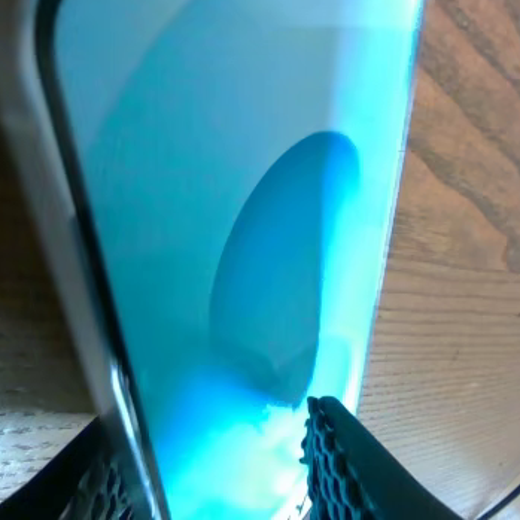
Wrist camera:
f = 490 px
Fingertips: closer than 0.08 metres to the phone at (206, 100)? yes
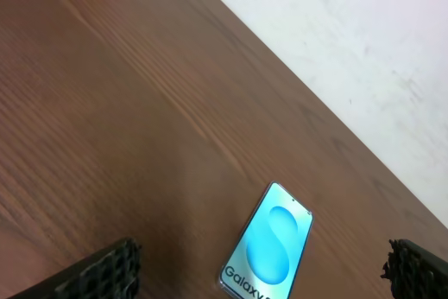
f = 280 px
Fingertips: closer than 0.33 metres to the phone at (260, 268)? yes
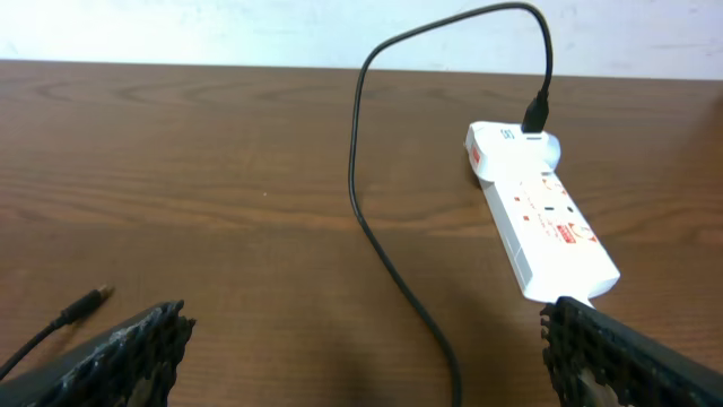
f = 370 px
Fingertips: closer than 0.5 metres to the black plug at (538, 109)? yes
